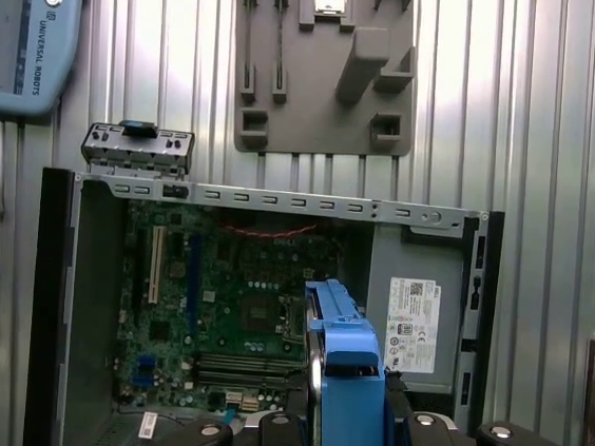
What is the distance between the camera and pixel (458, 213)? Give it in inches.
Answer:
12.9in
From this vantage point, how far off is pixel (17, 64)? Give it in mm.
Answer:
467mm
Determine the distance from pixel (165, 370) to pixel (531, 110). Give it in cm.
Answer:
54.1cm
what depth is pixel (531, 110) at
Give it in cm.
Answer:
50.7cm
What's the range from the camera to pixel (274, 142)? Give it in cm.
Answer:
49.4cm
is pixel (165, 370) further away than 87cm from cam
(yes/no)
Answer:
No
